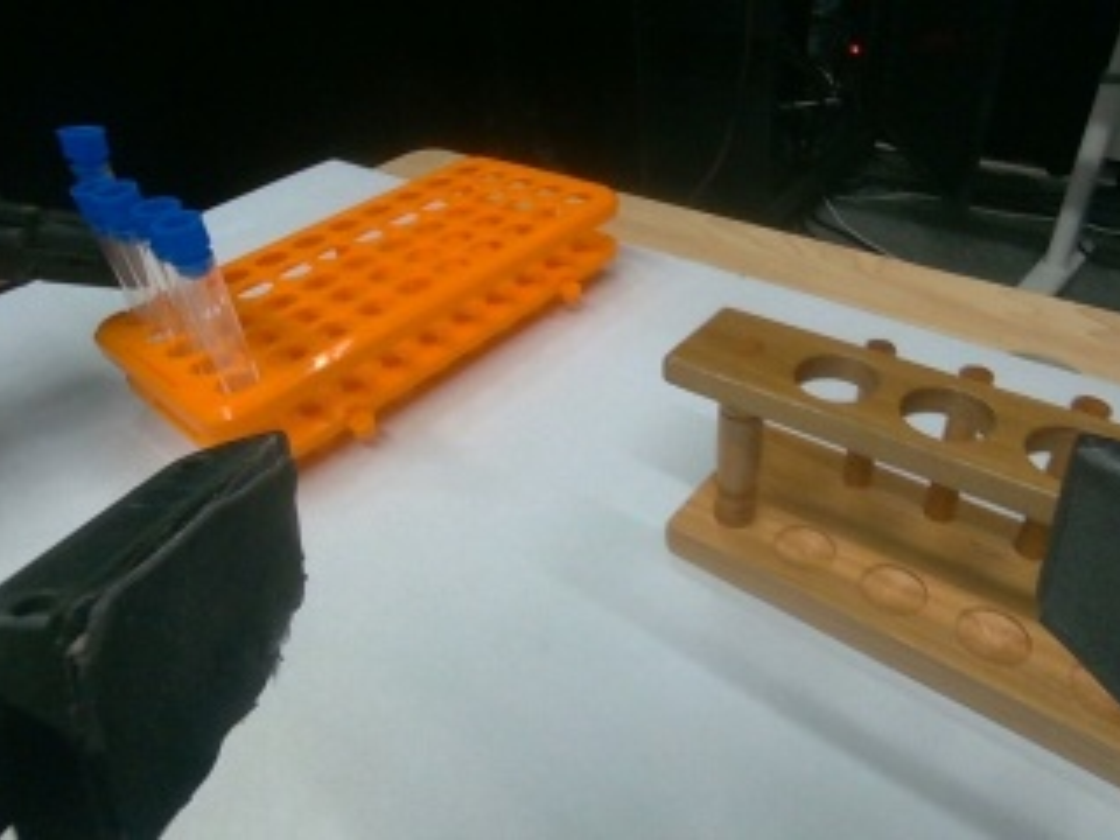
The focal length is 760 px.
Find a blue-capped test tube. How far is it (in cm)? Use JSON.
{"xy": [180, 236], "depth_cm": 25.4}
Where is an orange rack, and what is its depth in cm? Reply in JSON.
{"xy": [397, 285], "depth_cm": 35.3}
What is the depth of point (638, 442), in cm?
32.4
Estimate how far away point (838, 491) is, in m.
0.269
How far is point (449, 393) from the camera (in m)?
0.364
